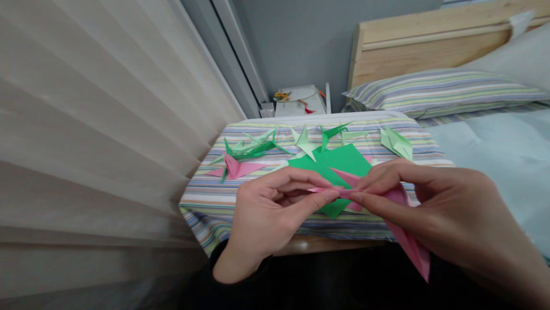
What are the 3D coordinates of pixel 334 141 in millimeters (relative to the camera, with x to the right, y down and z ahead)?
(137, -42, 339)

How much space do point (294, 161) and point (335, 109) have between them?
111.2 cm

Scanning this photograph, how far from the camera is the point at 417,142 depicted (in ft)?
0.892

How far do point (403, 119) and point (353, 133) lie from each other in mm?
156

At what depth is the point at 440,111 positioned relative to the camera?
550 millimetres

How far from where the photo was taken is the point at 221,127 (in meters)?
0.506

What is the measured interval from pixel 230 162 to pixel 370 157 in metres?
0.274

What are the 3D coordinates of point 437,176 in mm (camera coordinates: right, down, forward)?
(115, 20, 90)

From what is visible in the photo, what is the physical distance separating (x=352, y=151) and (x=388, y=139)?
8.3cm

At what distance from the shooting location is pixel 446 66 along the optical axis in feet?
2.474

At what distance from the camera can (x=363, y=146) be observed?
308 millimetres

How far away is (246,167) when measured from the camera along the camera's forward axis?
1.067 ft

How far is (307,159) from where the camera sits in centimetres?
30.8

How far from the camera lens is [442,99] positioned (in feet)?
1.719

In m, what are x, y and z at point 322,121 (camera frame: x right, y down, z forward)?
(0.131, -0.120, 0.411)

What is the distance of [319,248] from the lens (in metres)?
0.380

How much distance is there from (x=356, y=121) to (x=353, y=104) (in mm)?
658

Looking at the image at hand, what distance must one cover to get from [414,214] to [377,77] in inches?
42.19
